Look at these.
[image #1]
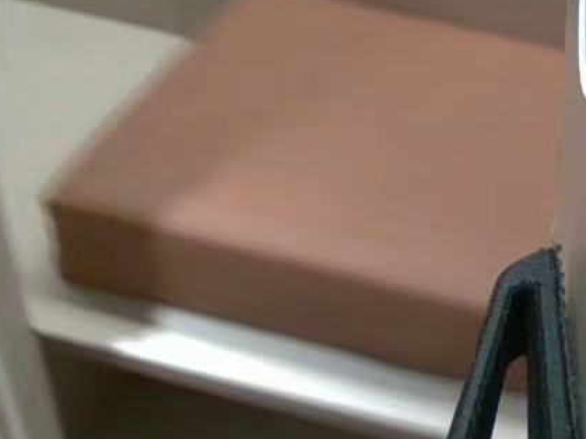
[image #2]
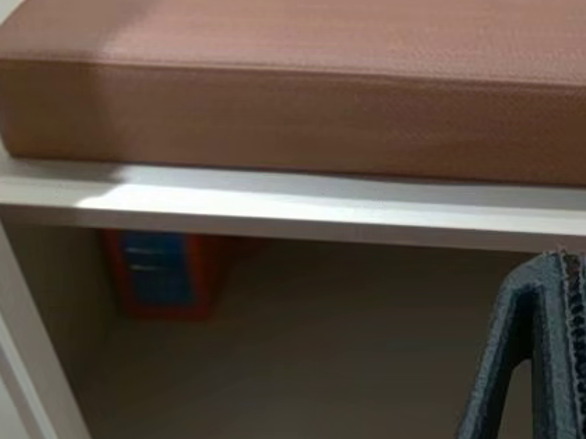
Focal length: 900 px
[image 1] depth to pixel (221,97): 0.847 m
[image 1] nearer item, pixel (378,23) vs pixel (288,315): Pixel (288,315)
